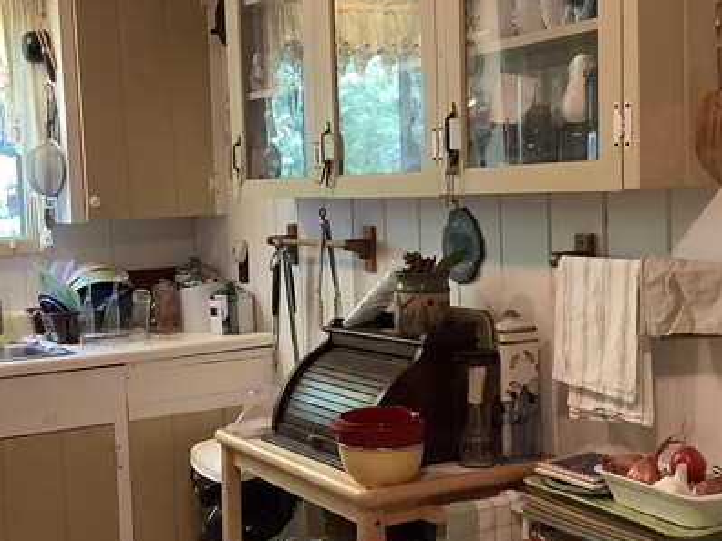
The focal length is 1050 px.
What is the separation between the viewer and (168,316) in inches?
142

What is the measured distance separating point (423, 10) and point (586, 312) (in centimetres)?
72

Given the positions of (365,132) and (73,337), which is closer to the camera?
(365,132)

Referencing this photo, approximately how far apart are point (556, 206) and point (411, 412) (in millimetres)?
545

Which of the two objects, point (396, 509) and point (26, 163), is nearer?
point (396, 509)

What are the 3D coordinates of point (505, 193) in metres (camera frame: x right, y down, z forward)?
(0.30, -0.16, 2.17)

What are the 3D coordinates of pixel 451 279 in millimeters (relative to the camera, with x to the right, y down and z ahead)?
(220, 22, 2587)

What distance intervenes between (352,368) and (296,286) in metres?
0.94

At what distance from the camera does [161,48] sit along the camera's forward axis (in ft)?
11.6

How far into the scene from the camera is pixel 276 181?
2824mm

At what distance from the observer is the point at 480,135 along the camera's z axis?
2.15 metres

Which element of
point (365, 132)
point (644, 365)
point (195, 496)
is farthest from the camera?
point (195, 496)

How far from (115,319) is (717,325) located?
86.6 inches

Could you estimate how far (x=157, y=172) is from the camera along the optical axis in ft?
11.7

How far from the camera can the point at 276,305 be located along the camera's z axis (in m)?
3.33

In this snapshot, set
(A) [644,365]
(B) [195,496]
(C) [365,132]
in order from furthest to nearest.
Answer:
(B) [195,496]
(C) [365,132]
(A) [644,365]

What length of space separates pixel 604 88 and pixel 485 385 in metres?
0.69

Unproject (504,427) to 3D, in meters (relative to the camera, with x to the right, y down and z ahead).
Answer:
(0.30, 0.33, 2.24)

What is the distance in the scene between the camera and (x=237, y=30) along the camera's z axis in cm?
293

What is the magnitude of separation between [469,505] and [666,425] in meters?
0.41

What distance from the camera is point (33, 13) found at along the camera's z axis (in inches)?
139

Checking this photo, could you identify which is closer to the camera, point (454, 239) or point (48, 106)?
point (454, 239)

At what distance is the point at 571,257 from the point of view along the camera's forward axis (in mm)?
2040
